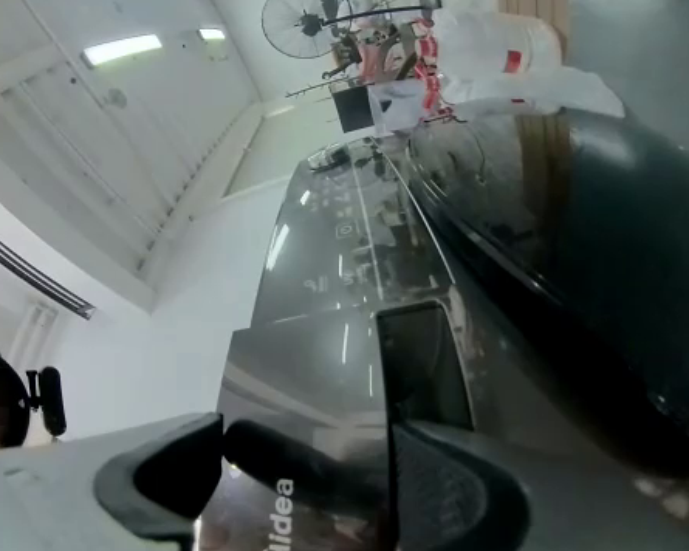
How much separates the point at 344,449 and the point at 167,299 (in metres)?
1.788

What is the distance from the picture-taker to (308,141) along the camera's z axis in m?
2.799

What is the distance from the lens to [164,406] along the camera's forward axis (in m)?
0.889

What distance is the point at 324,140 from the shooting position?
2700 mm

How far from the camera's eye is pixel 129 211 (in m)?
1.476

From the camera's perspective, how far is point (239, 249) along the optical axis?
1496 mm

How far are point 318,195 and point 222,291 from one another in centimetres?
131.0

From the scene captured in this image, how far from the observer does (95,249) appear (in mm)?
971

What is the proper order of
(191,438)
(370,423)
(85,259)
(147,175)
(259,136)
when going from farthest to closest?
(259,136), (147,175), (85,259), (370,423), (191,438)

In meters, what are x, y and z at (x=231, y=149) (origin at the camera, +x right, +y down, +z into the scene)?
(-1.566, -1.892, 2.993)

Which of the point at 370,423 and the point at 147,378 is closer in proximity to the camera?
the point at 370,423

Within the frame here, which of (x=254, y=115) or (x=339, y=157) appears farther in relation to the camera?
(x=254, y=115)

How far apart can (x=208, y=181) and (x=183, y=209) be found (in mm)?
589

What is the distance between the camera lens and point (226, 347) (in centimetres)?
104.4

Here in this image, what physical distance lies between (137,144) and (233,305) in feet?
6.544

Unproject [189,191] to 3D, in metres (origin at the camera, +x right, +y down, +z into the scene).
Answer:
(-1.667, -0.991, 2.203)

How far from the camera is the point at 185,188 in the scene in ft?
7.330

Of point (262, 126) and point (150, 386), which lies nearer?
point (150, 386)

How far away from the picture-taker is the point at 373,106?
4.858 feet

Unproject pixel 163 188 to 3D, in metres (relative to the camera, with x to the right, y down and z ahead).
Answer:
(-1.784, -0.955, 1.903)

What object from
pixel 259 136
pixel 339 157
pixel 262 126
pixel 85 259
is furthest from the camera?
pixel 262 126

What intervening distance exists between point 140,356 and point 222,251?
93.5 cm

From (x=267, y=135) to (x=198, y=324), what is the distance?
11.466ft
